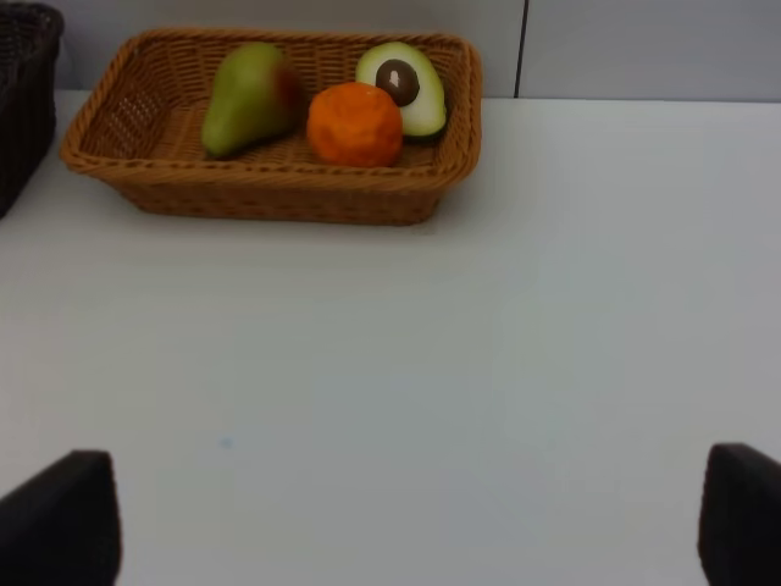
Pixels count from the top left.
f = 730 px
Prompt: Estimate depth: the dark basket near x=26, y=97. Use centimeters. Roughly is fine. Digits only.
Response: 55

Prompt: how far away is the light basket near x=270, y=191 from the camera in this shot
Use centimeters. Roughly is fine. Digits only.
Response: 52

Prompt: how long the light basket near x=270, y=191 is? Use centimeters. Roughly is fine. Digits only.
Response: 30

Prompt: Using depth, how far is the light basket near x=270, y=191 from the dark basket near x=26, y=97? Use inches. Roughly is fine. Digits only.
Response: 8

